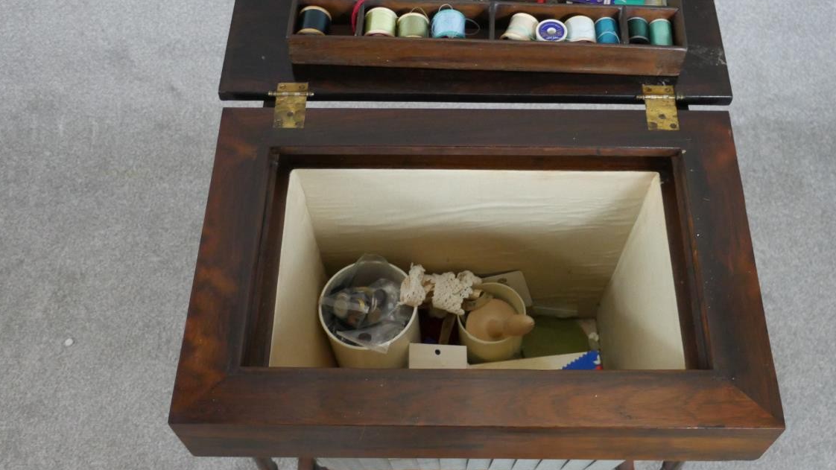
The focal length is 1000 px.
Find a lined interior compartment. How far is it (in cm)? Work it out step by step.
Pixel: (490, 234)
Edges: (285, 234), (671, 264)
Apparent size = √((671 - 285)² + (264 - 234)²) = 387 px
Real size ≈ 33.8 cm
Depth = focal length × real size / apparent size = 1000 × 33.8 / 387 = 87.3 cm
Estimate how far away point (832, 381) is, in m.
1.126
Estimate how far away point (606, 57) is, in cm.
81.2
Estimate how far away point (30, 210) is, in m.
1.241
